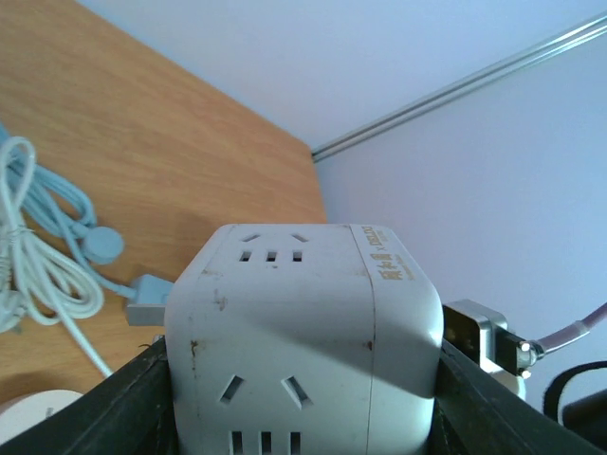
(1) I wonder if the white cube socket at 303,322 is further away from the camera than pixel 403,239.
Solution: no
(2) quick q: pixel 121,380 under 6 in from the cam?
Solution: yes
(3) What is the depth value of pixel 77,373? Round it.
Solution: Pixel 77,373 sits about 13 in away.
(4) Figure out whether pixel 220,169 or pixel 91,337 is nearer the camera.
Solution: Looks like pixel 91,337.
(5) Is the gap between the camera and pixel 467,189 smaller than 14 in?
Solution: no
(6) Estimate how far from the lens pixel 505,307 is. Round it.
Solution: Pixel 505,307 sits about 29 in away.
